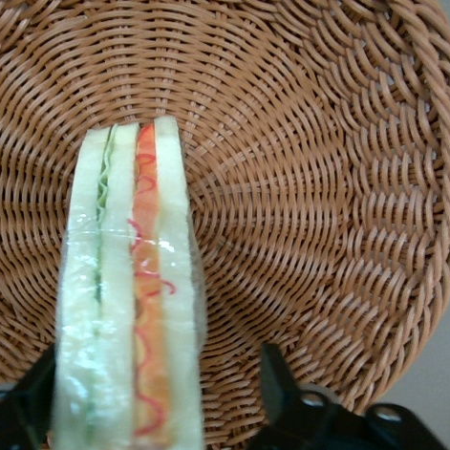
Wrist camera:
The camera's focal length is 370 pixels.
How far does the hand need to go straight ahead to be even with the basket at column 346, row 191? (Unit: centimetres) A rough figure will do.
5 cm

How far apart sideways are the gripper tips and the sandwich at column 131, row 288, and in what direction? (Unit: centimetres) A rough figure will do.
left: 1 cm

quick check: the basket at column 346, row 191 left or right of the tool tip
right

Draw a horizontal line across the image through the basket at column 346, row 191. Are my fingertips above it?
no

